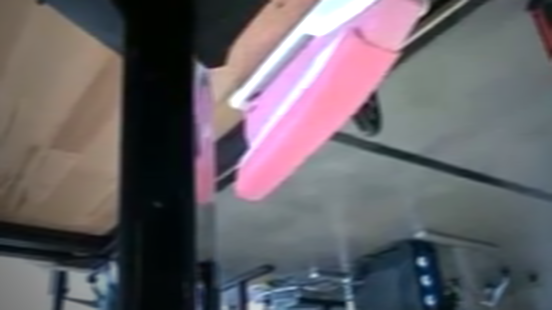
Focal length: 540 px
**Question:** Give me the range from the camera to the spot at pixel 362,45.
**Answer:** About 29 centimeters

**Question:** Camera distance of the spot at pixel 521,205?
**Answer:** About 305 centimeters

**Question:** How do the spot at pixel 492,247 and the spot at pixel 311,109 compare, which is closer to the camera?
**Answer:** The spot at pixel 311,109

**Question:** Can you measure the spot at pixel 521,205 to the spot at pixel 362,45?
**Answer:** About 305 centimeters

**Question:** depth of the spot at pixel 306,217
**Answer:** About 298 centimeters

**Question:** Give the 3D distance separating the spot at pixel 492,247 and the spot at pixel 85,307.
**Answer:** About 264 centimeters

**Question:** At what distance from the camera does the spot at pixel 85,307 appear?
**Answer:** About 336 centimeters

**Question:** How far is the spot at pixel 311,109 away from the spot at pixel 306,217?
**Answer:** About 268 centimeters

